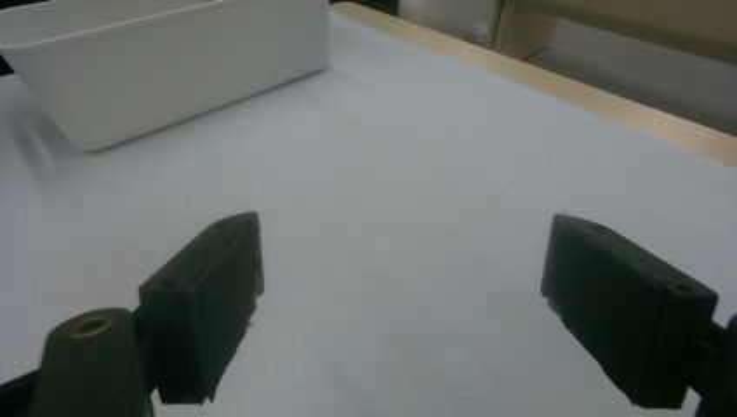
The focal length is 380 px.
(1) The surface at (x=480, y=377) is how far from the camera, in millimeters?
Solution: 188 millimeters.
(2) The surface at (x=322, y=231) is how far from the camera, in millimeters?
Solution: 258 millimeters.
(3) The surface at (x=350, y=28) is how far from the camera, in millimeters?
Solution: 514 millimeters.
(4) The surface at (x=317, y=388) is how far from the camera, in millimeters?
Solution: 186 millimeters.
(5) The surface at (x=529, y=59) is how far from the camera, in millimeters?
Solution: 2004 millimeters.
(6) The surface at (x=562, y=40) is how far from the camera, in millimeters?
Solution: 2151 millimeters.
